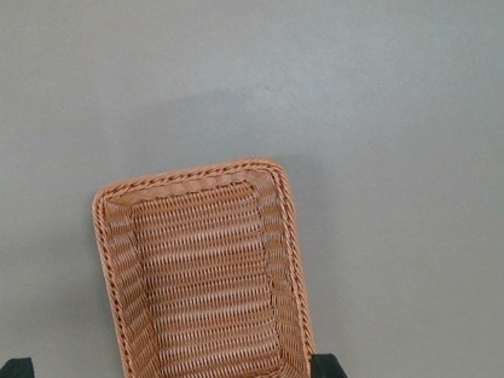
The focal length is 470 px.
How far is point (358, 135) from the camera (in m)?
0.611
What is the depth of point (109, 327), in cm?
65.2
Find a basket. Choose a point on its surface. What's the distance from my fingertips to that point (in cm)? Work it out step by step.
Where the fingertips would meet: pixel (174, 364), depth ~ 16.4 cm
Basket: pixel (197, 243), depth ~ 63.1 cm
Forward = object depth - fingertip depth = 63.1 - 16.4 = 46.7 cm
Right of the fingertips ~ 0.1 cm
Down from the fingertips ~ 0.7 cm
Distance = sqrt(forward**2 + right**2 + down**2) = sqrt(46.7**2 + 0.1**2 + 0.7**2) = 46.7 cm
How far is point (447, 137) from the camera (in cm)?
60.7
